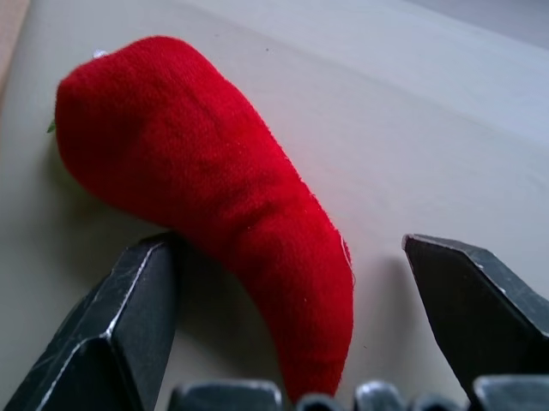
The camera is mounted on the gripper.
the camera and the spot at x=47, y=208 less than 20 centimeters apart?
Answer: yes
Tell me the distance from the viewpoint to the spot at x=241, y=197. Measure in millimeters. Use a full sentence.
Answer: The z-distance from the camera to the spot at x=241, y=197 is 82 millimeters.
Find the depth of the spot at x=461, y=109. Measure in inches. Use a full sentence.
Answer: In camera coordinates, the spot at x=461, y=109 has a depth of 5.3 inches.
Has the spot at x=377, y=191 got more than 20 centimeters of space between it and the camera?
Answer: no
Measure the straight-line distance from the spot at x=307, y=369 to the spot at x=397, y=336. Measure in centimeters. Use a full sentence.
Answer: Taking depth into account, the spot at x=307, y=369 and the spot at x=397, y=336 are 3.3 centimeters apart.
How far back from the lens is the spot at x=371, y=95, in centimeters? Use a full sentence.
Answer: The z-distance from the camera to the spot at x=371, y=95 is 13.5 centimeters.
